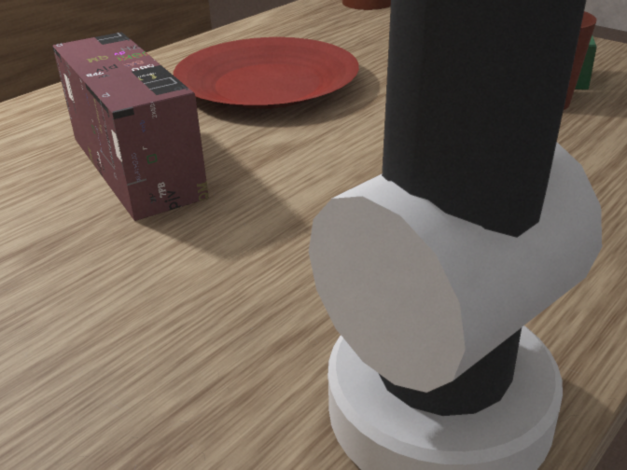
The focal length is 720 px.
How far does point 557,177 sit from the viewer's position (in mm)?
306

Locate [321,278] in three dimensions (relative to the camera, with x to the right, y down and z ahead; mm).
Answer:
(4, 20, 331)

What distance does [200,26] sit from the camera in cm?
135.1

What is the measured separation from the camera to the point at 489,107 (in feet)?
0.816

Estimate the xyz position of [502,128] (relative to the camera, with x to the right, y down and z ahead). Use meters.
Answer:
(0.067, -0.038, 0.253)

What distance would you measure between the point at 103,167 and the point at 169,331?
0.208m

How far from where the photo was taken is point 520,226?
0.928 ft

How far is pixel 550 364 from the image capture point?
0.365 meters

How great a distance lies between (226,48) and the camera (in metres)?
0.827

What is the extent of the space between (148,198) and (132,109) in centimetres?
7.3

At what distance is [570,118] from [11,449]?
558 millimetres

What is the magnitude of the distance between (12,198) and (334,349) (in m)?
0.344

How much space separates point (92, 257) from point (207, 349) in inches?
5.39

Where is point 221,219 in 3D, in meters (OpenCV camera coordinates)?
(-0.071, -0.012, 0.555)

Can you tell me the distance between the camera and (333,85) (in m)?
0.737

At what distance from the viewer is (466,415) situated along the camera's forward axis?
339 mm

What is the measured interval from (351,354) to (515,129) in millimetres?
166

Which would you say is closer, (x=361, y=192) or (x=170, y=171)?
(x=361, y=192)

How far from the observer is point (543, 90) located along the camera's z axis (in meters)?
0.249
